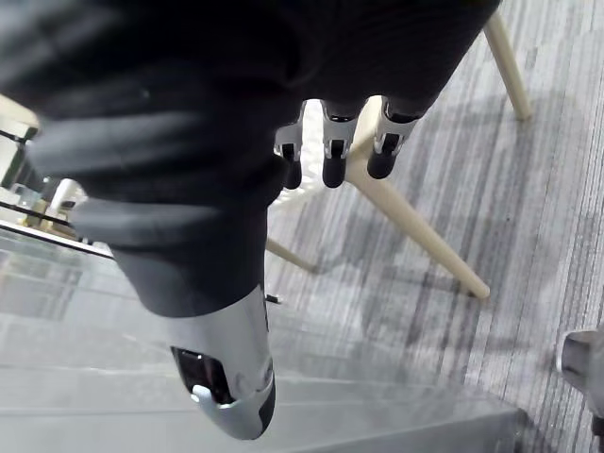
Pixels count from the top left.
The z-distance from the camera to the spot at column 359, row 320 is six hundred forty-two millimetres.
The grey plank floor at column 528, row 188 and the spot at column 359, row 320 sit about four hundred eight millimetres from each other.
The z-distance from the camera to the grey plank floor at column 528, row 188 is four hundred ninety-three millimetres.
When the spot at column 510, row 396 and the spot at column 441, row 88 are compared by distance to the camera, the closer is the spot at column 441, row 88.
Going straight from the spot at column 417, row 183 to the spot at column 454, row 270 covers three hundred three millimetres.
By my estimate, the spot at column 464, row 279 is four hundred thirty millimetres from the camera.
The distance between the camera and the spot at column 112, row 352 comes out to one hundred seventy-nine millimetres.
